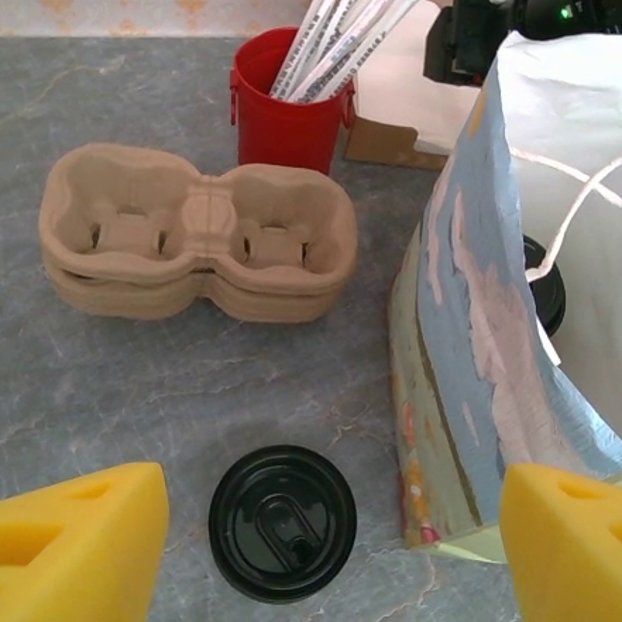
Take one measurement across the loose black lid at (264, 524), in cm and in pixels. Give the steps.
Real span ≈ 8.9 cm
Endpoints: (209, 524), (356, 524)
Span in pixels = 356 - 209 = 147 px
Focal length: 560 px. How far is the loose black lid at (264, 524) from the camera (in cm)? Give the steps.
Depth = focal length × real span / span in pixels = 560 × 8.9 / 147 = 33.9 cm
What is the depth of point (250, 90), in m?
0.433
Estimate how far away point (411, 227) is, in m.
0.531
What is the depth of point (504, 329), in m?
0.217
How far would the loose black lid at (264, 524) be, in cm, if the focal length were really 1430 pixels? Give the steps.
Depth = focal length × real span / span in pixels = 1430 × 8.9 / 147 = 86.6 cm
